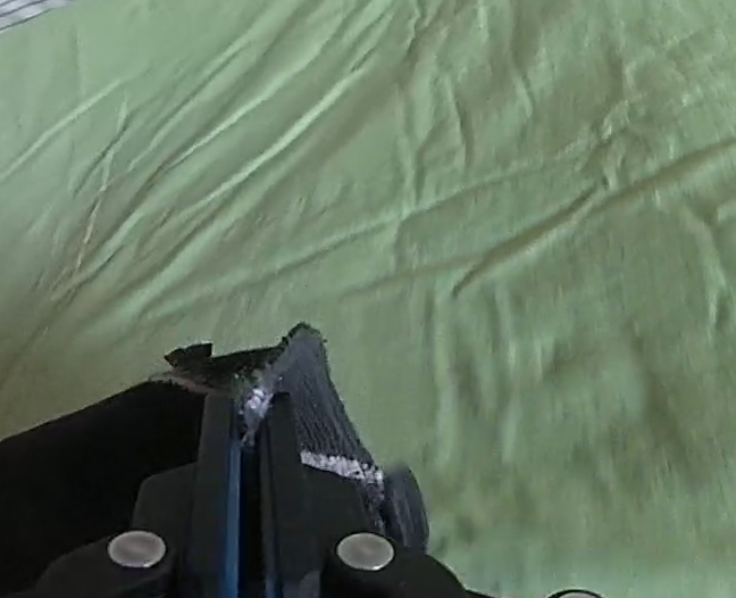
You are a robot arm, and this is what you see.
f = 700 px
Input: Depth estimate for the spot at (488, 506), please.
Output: Somewhere near 18.5 centimetres.
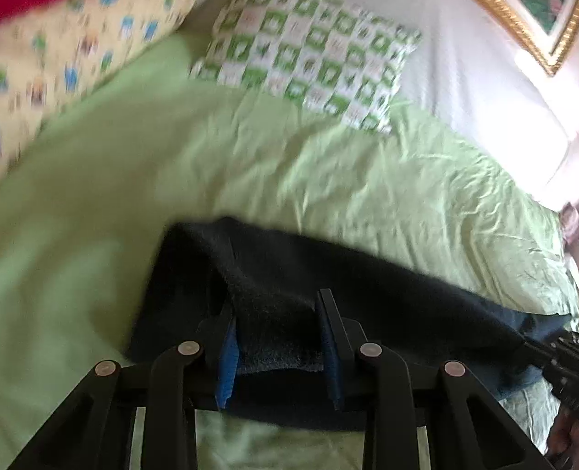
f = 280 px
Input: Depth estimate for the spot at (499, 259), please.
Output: Somewhere near 41.5 centimetres.
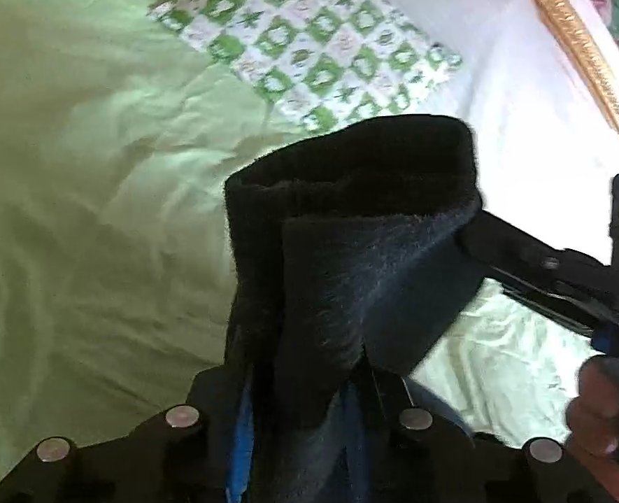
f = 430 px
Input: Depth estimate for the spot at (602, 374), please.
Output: Somewhere near 17.1 centimetres.
